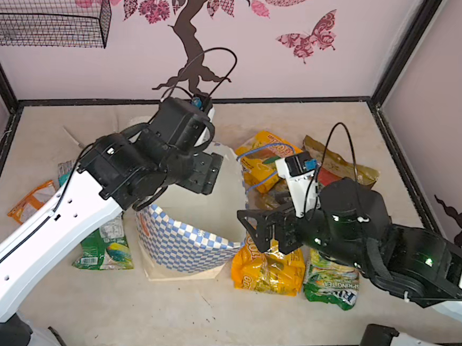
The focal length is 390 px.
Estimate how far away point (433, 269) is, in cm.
44.6
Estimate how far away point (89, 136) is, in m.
1.144
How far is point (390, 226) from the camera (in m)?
0.495
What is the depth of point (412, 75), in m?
1.133
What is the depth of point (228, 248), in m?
0.689
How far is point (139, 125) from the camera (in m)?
0.512
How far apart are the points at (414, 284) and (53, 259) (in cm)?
41.5
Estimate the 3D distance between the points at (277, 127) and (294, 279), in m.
0.499
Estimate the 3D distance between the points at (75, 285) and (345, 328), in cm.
59.2
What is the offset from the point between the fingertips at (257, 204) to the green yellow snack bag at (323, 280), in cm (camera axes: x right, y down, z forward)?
18.3, 20.0, 18.3
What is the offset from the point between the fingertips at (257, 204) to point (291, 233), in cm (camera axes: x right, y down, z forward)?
3.3, 2.7, -9.3
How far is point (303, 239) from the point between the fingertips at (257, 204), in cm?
11.8
